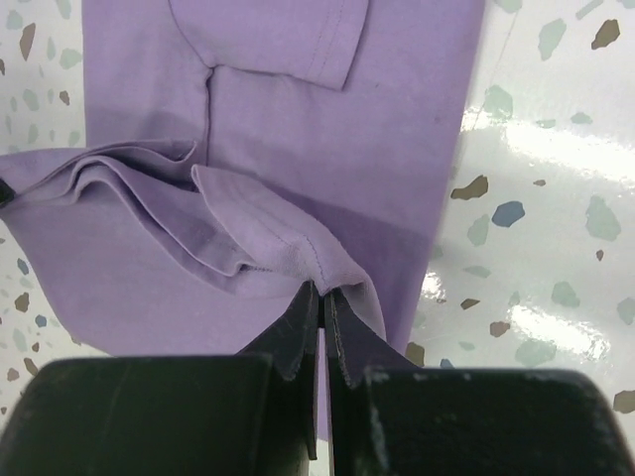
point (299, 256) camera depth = 0.141m
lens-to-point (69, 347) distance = 0.341m
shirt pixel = (298, 129)
